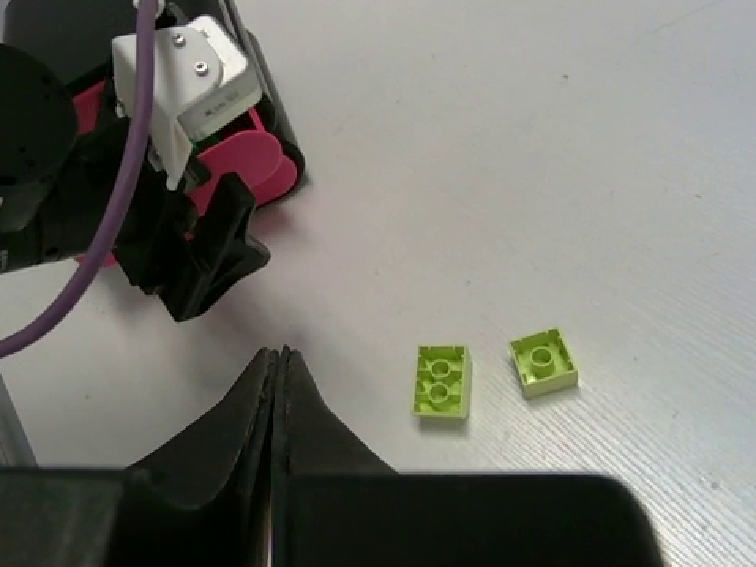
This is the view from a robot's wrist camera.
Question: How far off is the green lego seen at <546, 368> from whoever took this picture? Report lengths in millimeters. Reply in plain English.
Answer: Estimated at 369 millimeters.

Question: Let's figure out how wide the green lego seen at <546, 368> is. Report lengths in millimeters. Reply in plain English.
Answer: Best guess: 32 millimeters.

